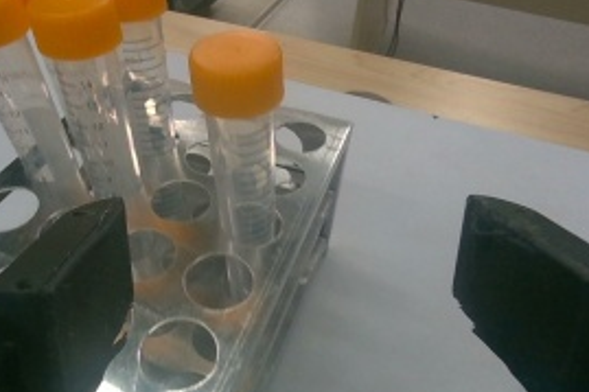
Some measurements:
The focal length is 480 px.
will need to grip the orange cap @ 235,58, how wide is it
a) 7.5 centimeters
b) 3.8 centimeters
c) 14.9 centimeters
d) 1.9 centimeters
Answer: d)
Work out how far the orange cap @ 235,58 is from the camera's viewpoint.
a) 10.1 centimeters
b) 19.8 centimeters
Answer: a)
